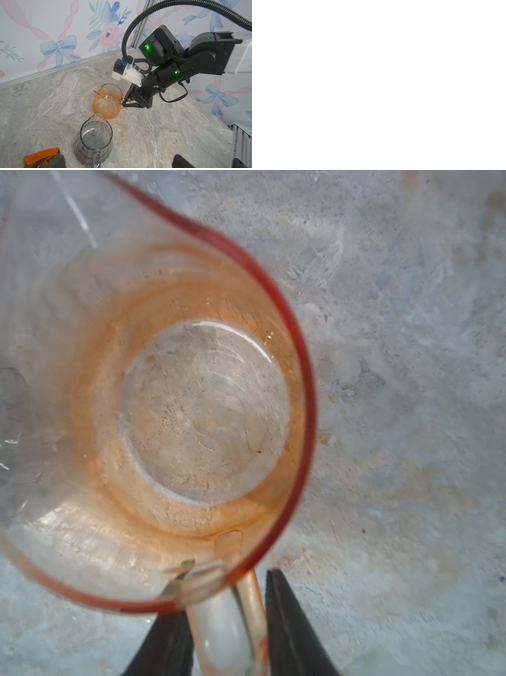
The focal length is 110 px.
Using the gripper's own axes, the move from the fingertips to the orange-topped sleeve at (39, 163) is 14.3 centimeters to the left, 10.2 centimeters down and 6.9 centimeters forward.
